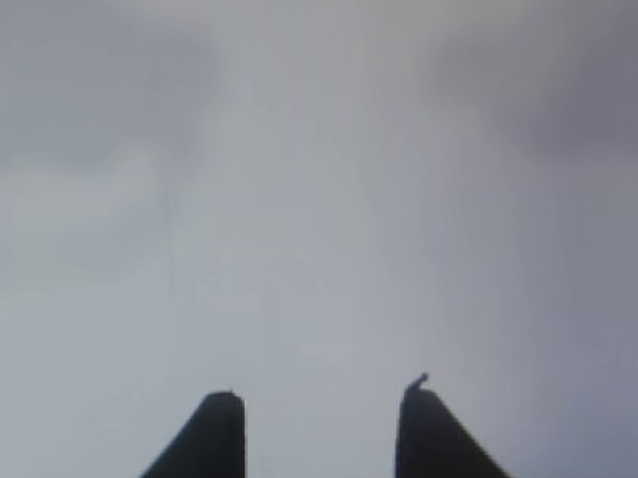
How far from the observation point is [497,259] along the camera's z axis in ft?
0.970

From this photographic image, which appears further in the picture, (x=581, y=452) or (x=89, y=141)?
(x=581, y=452)

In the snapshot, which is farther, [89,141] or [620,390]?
[620,390]

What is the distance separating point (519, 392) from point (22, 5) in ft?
0.766

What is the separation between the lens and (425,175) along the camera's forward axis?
0.947 ft

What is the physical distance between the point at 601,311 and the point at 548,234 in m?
0.038

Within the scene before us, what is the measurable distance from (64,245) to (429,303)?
0.138 m

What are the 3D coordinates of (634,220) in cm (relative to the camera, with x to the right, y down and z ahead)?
(12.3, -0.7, 30.1)

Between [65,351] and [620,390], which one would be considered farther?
[620,390]

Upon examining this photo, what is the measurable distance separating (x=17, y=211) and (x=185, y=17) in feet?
0.300

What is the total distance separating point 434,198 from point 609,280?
78 mm

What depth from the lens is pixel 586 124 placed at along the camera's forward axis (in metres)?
0.294

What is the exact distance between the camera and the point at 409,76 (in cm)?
28.3

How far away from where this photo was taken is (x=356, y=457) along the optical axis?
29.8 centimetres

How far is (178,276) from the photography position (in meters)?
0.282

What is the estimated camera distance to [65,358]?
28.0 cm

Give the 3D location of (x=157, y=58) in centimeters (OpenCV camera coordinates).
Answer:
(-5.8, -6.5, 27.2)

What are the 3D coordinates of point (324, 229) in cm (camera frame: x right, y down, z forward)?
(0.2, -0.3, 28.6)

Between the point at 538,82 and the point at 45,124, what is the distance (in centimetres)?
18.1

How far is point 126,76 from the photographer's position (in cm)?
27.1

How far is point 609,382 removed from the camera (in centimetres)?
30.7
